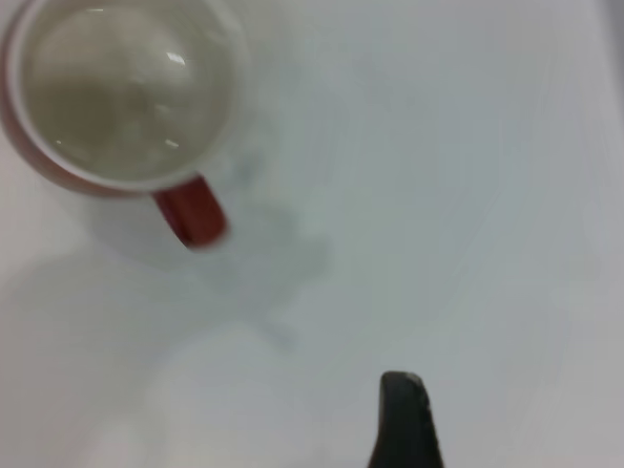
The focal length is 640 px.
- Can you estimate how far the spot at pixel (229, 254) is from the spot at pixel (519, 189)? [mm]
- 193mm
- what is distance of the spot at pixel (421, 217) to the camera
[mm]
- 384mm
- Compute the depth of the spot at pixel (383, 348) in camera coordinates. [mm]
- 392mm
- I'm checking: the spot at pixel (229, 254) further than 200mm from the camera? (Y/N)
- Y
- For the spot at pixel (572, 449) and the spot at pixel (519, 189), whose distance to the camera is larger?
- the spot at pixel (572, 449)
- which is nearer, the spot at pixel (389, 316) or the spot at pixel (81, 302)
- the spot at pixel (81, 302)
